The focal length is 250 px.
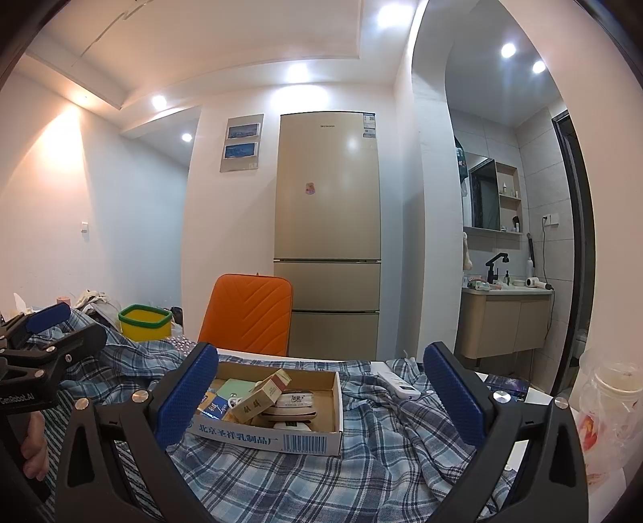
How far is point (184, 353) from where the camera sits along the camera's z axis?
47.3 centimetres

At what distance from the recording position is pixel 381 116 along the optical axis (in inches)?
64.16

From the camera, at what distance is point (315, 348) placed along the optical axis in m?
1.201

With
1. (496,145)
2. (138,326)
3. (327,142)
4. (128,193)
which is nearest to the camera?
(138,326)

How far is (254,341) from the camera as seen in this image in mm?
751

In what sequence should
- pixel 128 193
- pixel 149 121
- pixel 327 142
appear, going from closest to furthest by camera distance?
pixel 327 142 → pixel 149 121 → pixel 128 193

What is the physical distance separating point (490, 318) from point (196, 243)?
2.118 meters

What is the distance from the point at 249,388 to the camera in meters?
0.381

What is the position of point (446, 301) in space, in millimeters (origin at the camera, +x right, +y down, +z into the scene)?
(683, 164, 1222)

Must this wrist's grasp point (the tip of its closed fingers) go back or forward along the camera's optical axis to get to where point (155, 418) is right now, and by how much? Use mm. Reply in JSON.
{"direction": "back", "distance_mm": 75}

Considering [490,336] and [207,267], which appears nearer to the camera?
[490,336]

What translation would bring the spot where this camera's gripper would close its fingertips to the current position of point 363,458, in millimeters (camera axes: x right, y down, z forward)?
(46, 174, 88)

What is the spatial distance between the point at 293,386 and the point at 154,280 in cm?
325.7

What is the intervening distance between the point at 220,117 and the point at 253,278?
1.747 metres

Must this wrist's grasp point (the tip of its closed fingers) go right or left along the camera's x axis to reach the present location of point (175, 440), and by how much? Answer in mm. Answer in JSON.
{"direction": "left", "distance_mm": 52}

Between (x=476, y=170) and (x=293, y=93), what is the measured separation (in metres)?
1.595

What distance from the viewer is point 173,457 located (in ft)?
0.608

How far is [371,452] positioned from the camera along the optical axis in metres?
0.239

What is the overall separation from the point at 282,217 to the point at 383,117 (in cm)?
124.7

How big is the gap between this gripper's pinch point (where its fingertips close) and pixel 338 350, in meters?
1.127

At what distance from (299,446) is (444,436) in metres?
0.178

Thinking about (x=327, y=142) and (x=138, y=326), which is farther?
(x=327, y=142)

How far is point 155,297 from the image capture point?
2816 mm

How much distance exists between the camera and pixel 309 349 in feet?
3.951

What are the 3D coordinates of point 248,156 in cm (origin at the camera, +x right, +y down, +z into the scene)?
(-56.0, -88.5, 169.9)

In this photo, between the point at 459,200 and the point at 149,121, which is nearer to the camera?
the point at 459,200

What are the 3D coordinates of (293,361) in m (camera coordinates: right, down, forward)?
(-0.067, 0.211, 0.551)
